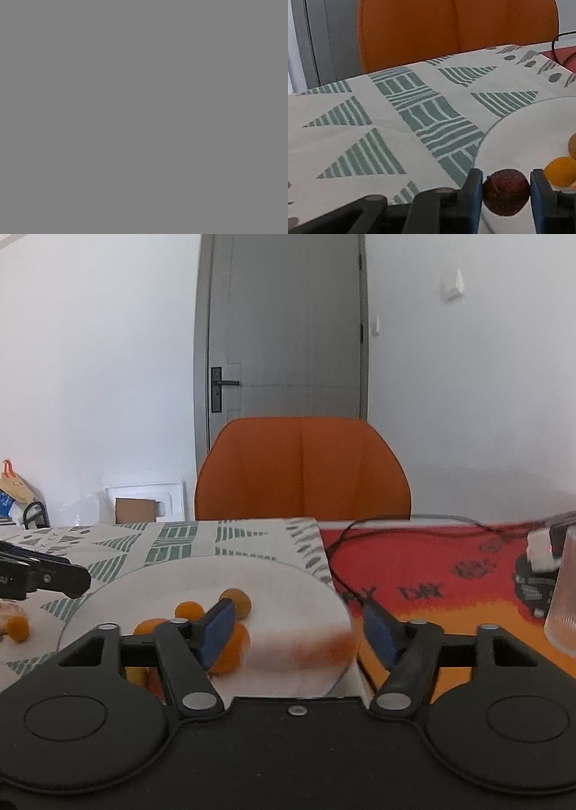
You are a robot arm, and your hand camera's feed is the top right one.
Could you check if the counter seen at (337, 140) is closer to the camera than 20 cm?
no
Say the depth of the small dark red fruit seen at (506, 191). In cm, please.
13 cm
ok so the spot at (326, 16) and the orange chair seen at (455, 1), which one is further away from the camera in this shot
the spot at (326, 16)
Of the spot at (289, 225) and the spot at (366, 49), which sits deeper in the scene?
the spot at (366, 49)
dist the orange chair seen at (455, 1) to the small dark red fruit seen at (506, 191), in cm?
65 cm
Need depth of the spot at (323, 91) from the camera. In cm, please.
40 cm
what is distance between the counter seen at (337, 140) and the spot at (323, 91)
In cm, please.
12 cm
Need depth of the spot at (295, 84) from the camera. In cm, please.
157 cm
